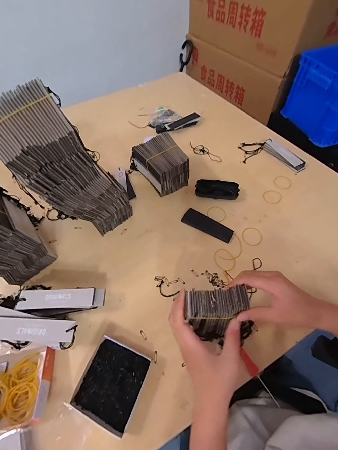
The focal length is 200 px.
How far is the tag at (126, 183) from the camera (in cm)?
59.8
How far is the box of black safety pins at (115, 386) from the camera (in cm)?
34.1
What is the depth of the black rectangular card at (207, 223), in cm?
50.1
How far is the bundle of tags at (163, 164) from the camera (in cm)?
54.8
